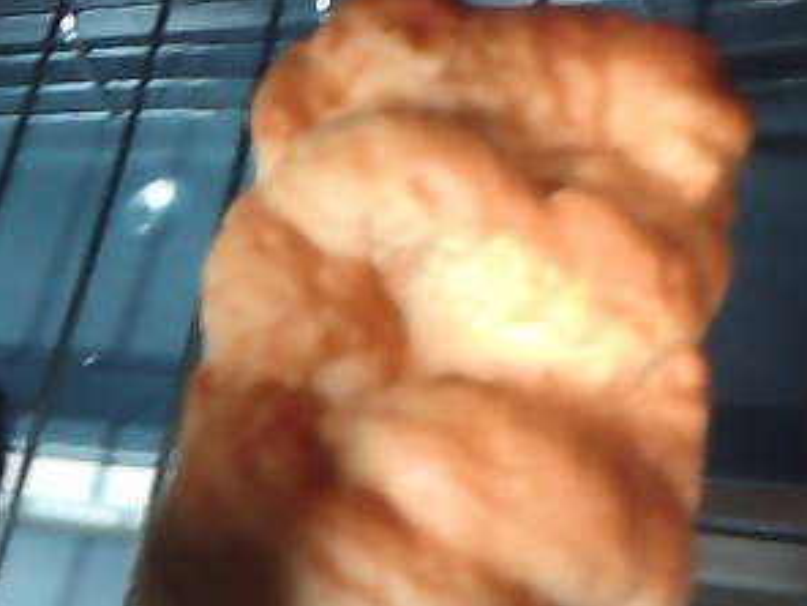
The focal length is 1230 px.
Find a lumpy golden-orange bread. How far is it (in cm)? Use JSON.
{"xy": [418, 555], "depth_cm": 10.2}
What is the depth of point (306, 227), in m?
0.11
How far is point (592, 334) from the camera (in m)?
0.10
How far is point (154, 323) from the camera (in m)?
0.25
